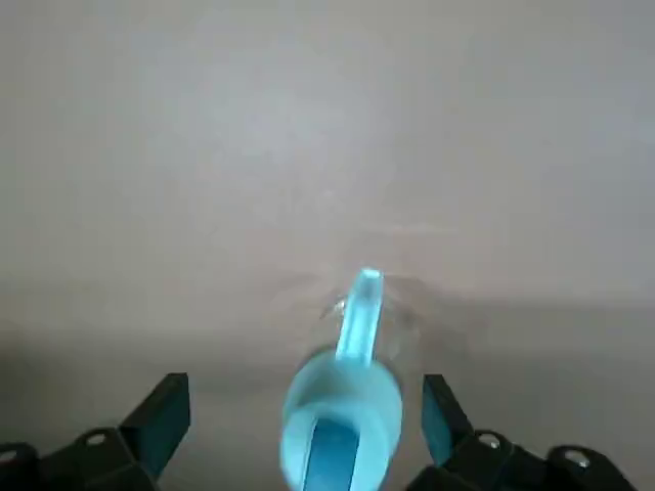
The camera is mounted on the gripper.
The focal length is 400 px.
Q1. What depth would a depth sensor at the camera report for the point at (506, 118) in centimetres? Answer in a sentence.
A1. The camera's distance to the point at (506, 118) comes out to 32.4 cm.

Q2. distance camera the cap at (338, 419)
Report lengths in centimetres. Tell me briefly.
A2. The cap at (338, 419) sits 18.0 cm from the camera.

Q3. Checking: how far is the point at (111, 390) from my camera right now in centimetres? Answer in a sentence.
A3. The point at (111, 390) appears at a camera distance of 41.0 cm.

